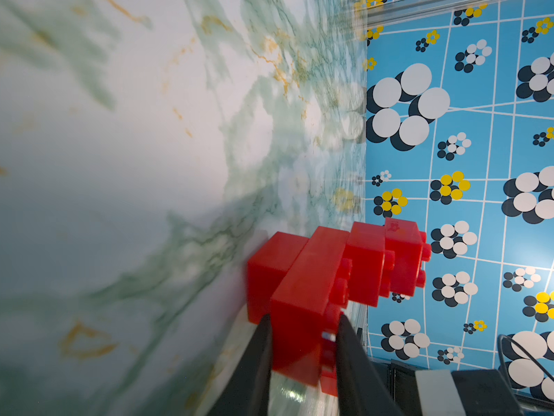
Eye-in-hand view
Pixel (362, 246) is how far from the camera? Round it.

About 12 centimetres

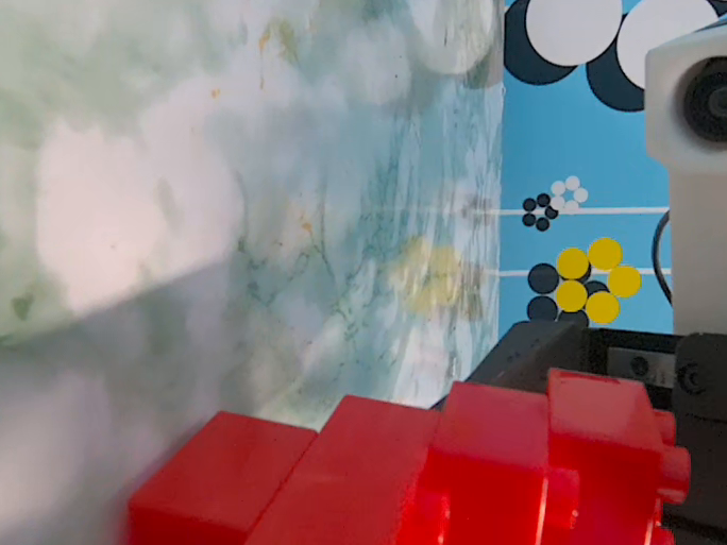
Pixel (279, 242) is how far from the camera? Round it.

About 16 centimetres

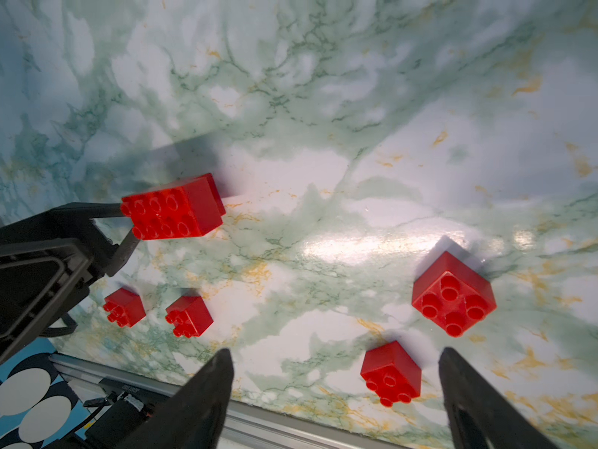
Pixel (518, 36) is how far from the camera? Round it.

About 9 centimetres

